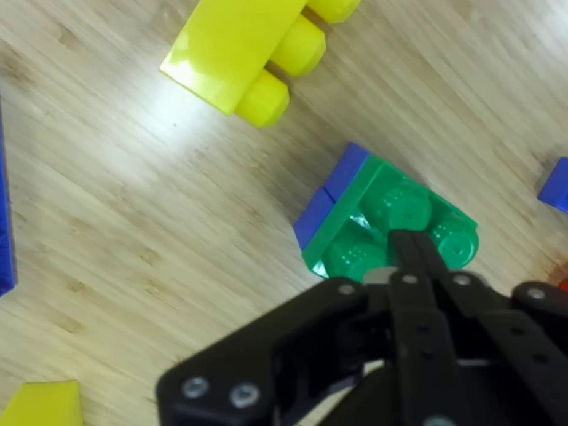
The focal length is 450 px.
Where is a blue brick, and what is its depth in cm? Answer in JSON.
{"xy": [354, 157], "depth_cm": 23.8}
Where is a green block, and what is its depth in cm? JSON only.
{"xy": [386, 203], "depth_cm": 19.8}
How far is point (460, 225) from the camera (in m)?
0.208
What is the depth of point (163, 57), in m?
0.230
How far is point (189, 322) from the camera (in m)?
0.281
